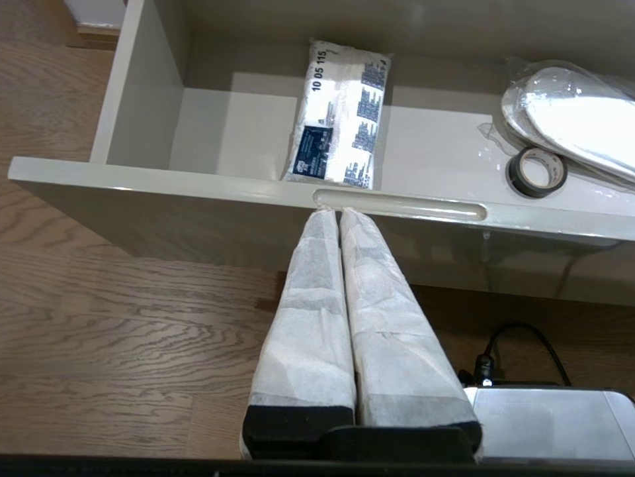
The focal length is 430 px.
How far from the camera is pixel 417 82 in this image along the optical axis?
57.1cm

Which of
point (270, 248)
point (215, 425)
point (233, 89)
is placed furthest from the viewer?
point (215, 425)

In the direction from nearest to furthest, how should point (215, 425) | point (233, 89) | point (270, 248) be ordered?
point (270, 248) → point (233, 89) → point (215, 425)

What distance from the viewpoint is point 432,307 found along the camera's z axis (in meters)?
0.868

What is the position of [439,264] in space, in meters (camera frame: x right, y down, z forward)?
(0.112, 0.024, 0.400)

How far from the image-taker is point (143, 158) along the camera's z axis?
0.451 meters

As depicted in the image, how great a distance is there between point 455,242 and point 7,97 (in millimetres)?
1169

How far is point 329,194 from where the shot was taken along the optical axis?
1.007 ft

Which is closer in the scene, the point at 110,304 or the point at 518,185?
the point at 518,185

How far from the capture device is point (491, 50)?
0.543 m

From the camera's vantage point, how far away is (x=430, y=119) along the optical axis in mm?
557

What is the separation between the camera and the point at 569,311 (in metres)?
0.864

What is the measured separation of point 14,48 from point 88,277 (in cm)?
67.1

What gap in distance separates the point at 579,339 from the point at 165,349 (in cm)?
82.3

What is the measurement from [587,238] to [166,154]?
0.446 meters

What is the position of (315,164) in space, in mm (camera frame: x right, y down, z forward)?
(-3, -85, 496)

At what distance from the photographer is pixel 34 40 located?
1077 mm

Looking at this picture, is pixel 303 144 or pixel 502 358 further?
pixel 502 358

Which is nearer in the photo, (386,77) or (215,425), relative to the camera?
(386,77)

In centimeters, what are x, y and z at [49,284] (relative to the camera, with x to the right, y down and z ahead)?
(-57.3, 9.8, 88.7)

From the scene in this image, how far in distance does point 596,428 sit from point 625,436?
3.2 centimetres

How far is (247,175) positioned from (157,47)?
0.567ft

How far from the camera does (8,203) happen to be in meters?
0.942
